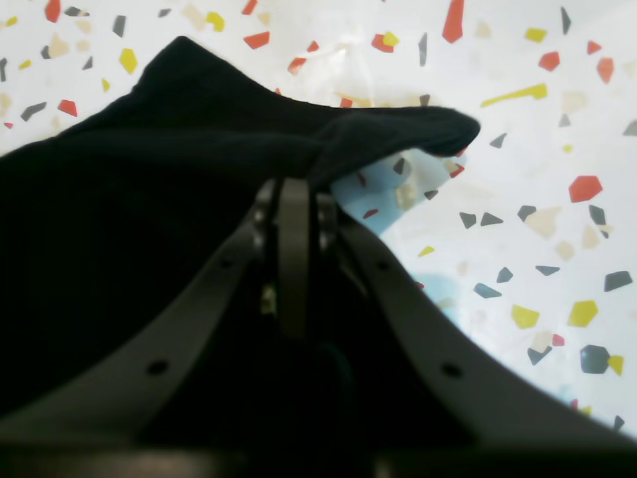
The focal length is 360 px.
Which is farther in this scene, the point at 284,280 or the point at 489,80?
the point at 489,80

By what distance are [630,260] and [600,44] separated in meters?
0.10

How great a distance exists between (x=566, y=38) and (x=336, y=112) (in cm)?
11.3

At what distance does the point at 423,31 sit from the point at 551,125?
0.08 metres

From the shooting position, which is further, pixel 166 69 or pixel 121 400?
pixel 166 69

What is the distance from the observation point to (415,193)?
18.9 centimetres

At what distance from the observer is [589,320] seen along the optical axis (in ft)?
0.59

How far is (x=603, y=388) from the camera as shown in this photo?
0.18 meters

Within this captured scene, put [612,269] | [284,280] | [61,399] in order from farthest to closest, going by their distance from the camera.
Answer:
[612,269] → [284,280] → [61,399]

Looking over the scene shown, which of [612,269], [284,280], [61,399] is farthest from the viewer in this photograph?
[612,269]

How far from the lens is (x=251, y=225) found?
0.10 meters

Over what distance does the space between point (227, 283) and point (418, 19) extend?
0.17 meters

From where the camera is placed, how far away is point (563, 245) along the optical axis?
0.590 feet

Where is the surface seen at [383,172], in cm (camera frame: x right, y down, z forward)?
(3.4, -3.4, 19.1)

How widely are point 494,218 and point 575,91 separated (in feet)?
0.23

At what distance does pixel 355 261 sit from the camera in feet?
0.29

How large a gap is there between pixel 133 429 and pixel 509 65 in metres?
0.21

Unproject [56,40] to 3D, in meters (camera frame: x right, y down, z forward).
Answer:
(-0.160, -0.121, 0.213)

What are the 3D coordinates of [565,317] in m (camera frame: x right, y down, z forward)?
(0.120, 0.038, 0.181)

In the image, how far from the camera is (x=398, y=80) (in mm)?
188

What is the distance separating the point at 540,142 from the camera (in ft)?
0.59

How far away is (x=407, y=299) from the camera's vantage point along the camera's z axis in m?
0.07
